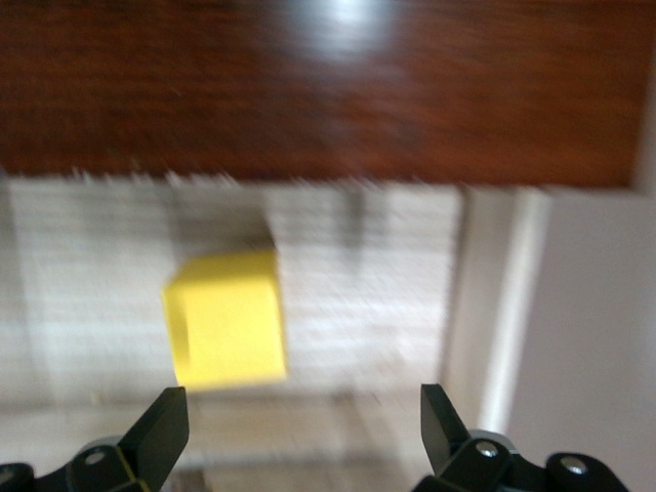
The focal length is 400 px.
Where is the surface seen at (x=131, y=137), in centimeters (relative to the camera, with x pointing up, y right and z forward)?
(3.5, -6.3, 12.6)

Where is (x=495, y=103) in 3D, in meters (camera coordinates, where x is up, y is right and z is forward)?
(0.051, 0.058, 0.138)

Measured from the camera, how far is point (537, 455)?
1.173 feet

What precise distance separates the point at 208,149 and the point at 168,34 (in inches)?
1.40

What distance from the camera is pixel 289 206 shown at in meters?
0.250

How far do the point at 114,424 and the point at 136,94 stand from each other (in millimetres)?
237

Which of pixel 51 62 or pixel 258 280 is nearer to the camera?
pixel 51 62

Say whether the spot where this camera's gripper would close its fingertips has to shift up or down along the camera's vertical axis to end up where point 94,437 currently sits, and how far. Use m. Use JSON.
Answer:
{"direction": "down", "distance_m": 0.067}

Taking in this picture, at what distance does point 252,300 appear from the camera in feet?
0.622

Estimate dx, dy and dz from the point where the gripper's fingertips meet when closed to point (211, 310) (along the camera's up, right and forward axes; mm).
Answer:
(30, -46, 24)

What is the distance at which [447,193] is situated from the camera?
0.265m

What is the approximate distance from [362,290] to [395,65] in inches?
6.73

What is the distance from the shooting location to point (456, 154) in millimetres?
140

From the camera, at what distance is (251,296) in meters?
0.189

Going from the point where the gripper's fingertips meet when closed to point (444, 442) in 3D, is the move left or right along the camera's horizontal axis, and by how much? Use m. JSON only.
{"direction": "right", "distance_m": 0.044}

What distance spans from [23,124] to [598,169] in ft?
0.652

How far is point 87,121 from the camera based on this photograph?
12.3 centimetres

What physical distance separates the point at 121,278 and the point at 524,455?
0.367 metres

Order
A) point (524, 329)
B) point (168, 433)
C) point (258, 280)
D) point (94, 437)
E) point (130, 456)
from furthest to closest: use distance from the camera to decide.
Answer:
point (524, 329), point (94, 437), point (258, 280), point (168, 433), point (130, 456)

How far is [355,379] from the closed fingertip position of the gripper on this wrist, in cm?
13.7

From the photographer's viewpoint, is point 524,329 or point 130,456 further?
point 524,329

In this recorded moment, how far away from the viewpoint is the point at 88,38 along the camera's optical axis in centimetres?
11.8

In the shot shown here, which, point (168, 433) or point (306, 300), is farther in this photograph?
point (306, 300)

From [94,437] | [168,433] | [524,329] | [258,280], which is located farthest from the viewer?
[524,329]

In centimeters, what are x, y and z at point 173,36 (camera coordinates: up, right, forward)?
(6.5, -4.8, 12.0)

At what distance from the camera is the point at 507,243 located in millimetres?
233

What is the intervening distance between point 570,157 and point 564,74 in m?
0.029
